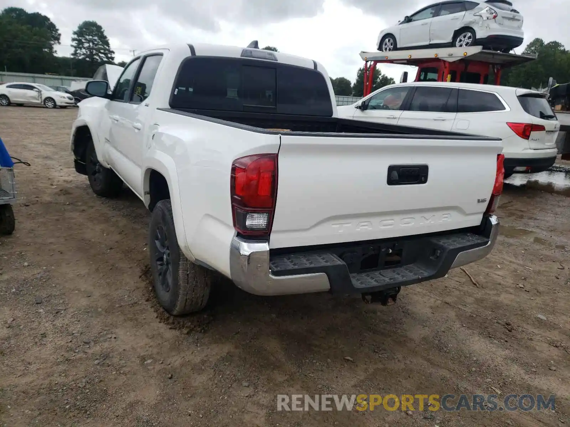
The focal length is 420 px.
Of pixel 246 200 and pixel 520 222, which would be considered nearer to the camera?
pixel 246 200

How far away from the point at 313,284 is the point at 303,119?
239 cm

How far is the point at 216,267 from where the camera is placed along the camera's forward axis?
7.86 ft

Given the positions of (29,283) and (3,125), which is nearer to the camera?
(29,283)

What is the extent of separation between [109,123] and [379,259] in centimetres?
369

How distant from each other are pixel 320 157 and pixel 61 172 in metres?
6.71

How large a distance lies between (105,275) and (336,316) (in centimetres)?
210

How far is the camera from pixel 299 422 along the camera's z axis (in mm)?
2271

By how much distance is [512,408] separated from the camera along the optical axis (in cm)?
248

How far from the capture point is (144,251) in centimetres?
433

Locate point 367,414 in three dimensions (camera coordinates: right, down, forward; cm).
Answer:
(47, 114, 236)

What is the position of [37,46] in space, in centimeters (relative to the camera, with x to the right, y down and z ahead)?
(-4033, -2725, 6781)

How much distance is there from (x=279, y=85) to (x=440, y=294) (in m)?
2.52

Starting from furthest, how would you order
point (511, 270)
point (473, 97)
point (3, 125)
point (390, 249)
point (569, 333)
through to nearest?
point (3, 125), point (473, 97), point (511, 270), point (569, 333), point (390, 249)

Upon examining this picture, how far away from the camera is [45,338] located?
2.81m

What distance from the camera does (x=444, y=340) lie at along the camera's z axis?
3133 millimetres

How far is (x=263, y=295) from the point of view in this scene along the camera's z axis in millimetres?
2312

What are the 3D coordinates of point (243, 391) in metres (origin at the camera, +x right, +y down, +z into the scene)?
(-0.25, 1.06, 2.45)

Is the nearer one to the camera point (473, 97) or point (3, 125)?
point (473, 97)

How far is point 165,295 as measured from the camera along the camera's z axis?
3.12 m

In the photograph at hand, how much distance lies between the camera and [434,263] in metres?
2.72

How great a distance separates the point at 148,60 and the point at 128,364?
9.49ft

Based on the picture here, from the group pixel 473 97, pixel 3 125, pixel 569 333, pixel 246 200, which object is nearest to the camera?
pixel 246 200
